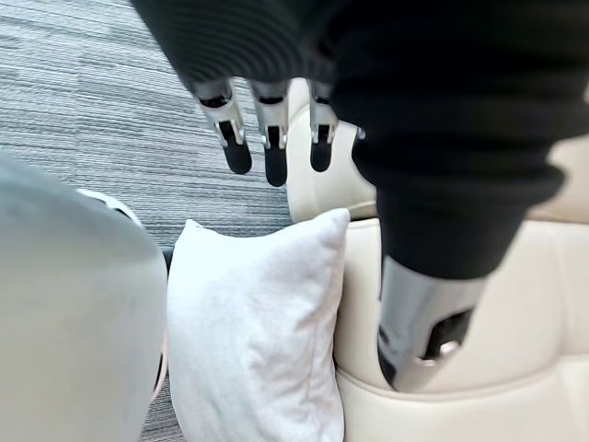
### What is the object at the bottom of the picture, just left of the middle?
It is a white pillow.

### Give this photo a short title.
Robot hand above a cream seat

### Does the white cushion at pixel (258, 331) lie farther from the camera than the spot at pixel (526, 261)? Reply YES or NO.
NO

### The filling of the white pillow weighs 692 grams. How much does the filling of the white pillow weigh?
The filling of the white pillow weighs 692 grams.

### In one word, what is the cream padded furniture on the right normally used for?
Sitting

